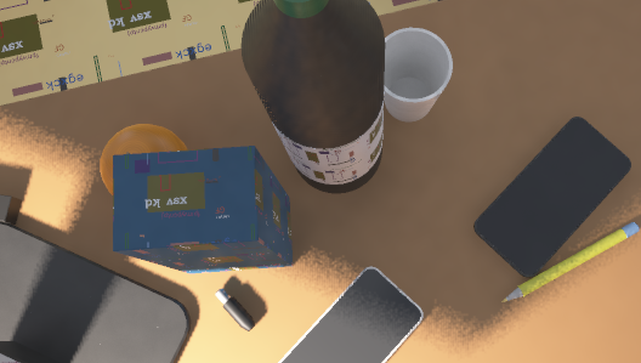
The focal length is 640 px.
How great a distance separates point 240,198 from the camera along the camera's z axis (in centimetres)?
43.7

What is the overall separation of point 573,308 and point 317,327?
9.40 inches

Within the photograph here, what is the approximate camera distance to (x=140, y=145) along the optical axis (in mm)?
567

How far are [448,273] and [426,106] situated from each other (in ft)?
0.515

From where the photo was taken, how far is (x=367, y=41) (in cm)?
37.5

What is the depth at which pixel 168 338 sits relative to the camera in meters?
0.587

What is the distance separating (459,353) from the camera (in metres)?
0.570

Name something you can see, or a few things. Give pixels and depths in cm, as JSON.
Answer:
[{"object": "box", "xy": [200, 210], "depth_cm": 43.8}, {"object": "pen", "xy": [573, 261], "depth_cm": 56.8}]

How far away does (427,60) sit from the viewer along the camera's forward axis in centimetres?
58.8

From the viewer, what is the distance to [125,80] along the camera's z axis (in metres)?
0.658

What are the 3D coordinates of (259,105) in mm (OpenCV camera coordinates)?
(-58, -75, 641)

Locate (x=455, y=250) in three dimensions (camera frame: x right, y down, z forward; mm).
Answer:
(128, 65, 591)

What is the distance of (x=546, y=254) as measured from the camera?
57.5 cm
